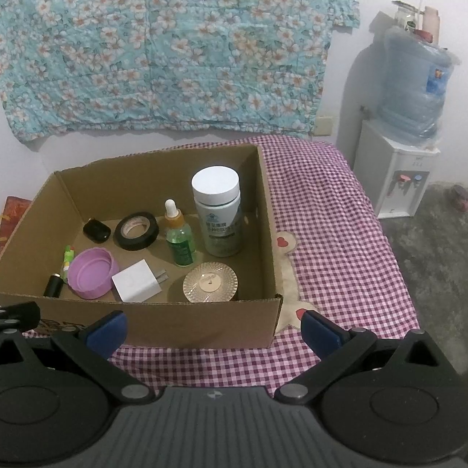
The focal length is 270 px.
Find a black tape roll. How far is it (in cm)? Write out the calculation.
Location: (141, 219)
Edge pixels: (115, 240), (157, 223)
Size in pixels = √((157 - 115)² + (240 - 223)²) = 45 px
True size ≈ 6.5 cm
Distance from the camera = focal length × true size / size in pixels = 270 × 6.5 / 45 = 39.0 cm
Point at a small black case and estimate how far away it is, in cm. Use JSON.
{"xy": [94, 228], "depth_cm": 39.2}
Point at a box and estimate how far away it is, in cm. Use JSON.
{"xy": [107, 189], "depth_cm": 37.2}
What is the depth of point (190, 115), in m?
0.887
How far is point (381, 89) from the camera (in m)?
0.732
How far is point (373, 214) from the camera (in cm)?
37.1
